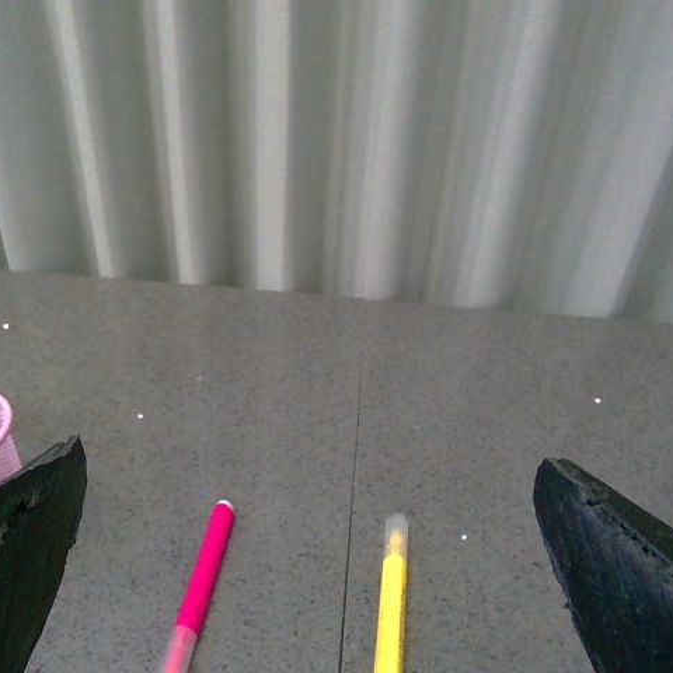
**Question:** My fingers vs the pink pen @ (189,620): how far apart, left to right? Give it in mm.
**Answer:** From here, 53 mm left.

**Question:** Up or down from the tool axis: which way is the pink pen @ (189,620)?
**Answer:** Go down.

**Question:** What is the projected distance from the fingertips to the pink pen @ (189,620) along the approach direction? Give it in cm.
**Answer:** 12.3 cm or so.

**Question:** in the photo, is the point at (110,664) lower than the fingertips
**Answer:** Yes.

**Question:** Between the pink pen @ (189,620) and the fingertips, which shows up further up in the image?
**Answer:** The fingertips are further up in the image.

